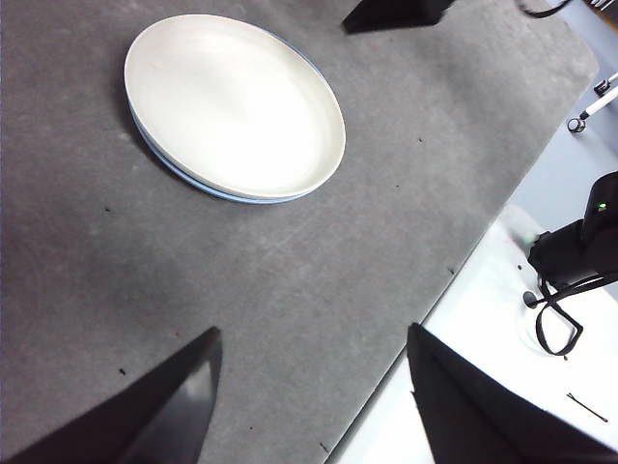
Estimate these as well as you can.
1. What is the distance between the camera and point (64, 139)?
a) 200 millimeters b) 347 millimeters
b
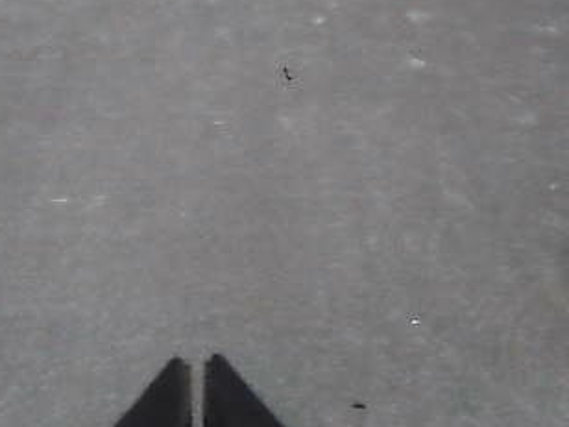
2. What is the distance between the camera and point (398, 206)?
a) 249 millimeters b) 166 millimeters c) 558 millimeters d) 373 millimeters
d
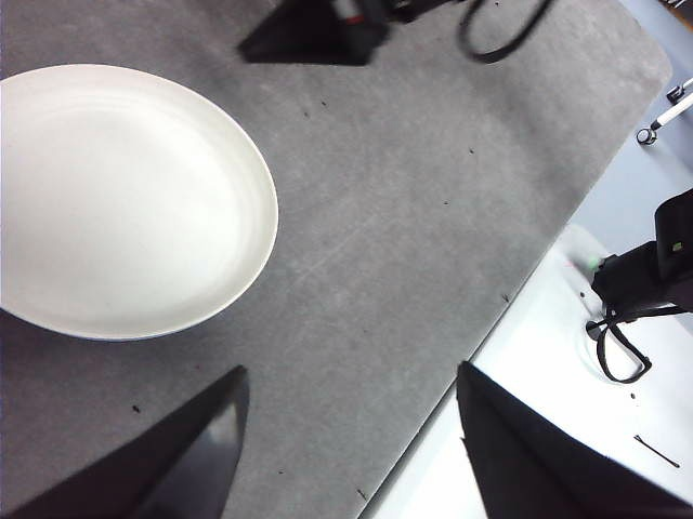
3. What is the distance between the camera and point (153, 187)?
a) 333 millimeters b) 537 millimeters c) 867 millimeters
a
